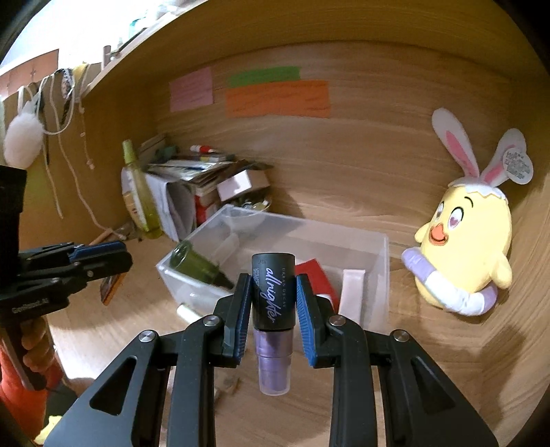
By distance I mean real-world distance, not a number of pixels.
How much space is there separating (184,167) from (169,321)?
0.27 metres

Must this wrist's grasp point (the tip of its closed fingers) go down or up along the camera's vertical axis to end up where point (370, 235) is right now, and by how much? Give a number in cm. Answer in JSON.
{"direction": "up", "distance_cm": 2.7}

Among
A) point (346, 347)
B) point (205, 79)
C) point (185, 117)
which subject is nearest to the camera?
point (346, 347)

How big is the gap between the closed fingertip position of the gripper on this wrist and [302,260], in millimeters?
216

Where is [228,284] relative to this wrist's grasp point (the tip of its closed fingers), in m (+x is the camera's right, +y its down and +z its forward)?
(-0.059, 0.039, 0.148)

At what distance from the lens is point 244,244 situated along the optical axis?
1.233ft

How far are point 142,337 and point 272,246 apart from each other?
294 millimetres

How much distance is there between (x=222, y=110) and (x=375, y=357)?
45.2 cm

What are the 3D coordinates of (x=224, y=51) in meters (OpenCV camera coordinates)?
(-0.080, -0.304, 0.264)

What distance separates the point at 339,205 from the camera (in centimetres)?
37.2

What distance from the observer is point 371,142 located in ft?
0.94

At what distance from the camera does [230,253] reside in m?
0.36

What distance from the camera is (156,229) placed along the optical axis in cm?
42.0

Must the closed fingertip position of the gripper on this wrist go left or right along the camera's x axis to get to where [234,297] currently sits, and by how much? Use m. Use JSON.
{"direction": "left", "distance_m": 0.018}

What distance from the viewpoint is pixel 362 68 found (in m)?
0.23

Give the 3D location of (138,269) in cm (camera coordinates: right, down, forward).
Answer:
(-24.6, 7.7, 33.5)

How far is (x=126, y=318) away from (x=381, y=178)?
1.504 ft

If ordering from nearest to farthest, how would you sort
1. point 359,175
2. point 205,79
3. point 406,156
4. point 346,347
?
point 346,347 < point 406,156 < point 359,175 < point 205,79

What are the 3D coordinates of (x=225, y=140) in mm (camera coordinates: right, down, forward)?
(-96, -186, 414)

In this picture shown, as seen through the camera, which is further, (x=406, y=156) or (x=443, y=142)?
(x=406, y=156)

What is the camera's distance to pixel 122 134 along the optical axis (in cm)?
39.9

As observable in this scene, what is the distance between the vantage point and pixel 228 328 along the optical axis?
74mm

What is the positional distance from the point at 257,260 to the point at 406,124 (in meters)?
0.30

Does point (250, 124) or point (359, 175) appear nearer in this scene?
point (359, 175)

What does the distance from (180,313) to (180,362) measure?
22.8 centimetres

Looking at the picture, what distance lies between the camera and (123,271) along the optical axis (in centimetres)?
13.5

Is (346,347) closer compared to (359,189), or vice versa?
(346,347)
